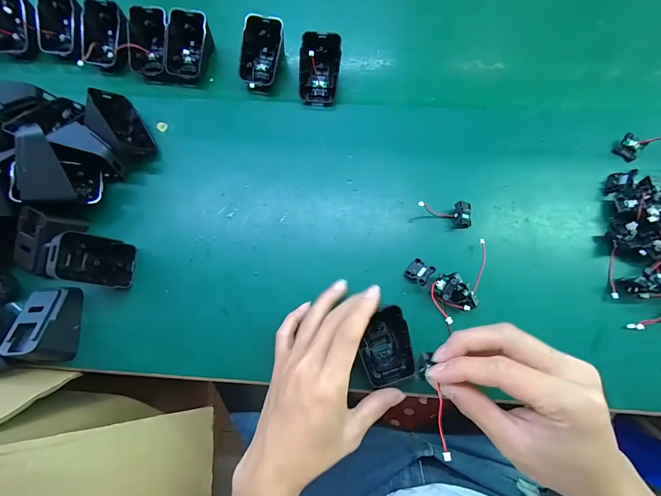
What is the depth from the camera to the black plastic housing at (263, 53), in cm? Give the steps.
Edge pixels: (266, 16), (256, 91)
Physical span parallel to the image plane ≈ 8.7 cm
Span in the image = √((266 − 256)² + (91 − 16)²) = 76 px
Focal length ≈ 300 px
Distance from the camera = focal length × physical span ÷ span in the image = 300 × 8.7 ÷ 76 = 34.3 cm
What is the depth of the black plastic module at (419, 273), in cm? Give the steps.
Edge pixels: (408, 266), (429, 278)
Physical span parallel to the image plane ≈ 2.3 cm
Span in the image = √((429 − 408)² + (278 − 266)²) = 24 px
Distance from the camera = focal length × physical span ÷ span in the image = 300 × 2.3 ÷ 24 = 28.8 cm
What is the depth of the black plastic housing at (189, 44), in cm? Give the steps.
Edge pixels: (188, 9), (189, 81)
Physical span parallel to the image plane ≈ 8.3 cm
Span in the image = √((189 − 188)² + (81 − 9)²) = 72 px
Distance from the camera = focal length × physical span ÷ span in the image = 300 × 8.3 ÷ 72 = 34.6 cm
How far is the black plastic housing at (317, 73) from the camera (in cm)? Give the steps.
Edge pixels: (322, 32), (317, 105)
Physical span parallel to the image plane ≈ 8.0 cm
Span in the image = √((322 − 317)² + (105 − 32)²) = 73 px
Distance from the camera = focal length × physical span ÷ span in the image = 300 × 8.0 ÷ 73 = 32.9 cm
